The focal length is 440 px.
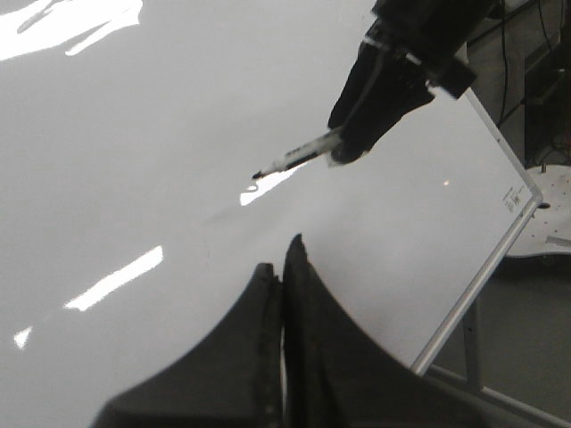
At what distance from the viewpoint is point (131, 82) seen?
1.470ft

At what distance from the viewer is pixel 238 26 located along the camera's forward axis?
1.787 ft

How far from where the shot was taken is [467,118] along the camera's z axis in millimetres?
718

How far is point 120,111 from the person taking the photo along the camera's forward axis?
0.432m

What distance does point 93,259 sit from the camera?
1.229ft

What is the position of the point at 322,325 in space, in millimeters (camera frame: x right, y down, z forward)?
(7, 26, 86)

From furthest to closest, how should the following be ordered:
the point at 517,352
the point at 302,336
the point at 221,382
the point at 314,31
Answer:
the point at 517,352
the point at 314,31
the point at 302,336
the point at 221,382

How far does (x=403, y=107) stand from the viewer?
33.4cm

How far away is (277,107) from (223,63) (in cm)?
8.1

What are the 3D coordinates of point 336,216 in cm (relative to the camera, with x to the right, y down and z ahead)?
(6.0, 2.6, 51.9)

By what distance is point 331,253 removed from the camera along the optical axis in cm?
49.6

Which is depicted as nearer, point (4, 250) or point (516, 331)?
point (4, 250)

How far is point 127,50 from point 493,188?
0.558m

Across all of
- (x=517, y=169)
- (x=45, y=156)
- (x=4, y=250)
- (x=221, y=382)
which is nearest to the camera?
(x=221, y=382)

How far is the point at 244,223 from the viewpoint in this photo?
0.458 m

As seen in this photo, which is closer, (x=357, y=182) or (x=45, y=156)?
(x=45, y=156)

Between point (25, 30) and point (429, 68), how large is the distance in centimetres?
36.5

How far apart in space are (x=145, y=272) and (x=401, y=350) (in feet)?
0.977

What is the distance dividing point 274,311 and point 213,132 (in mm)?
394

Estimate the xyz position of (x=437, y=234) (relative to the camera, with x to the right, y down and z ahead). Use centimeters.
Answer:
(20.3, 5.5, 58.9)

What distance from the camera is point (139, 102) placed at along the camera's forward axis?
0.445 meters

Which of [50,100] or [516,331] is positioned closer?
[50,100]

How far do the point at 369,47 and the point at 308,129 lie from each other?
0.718 ft
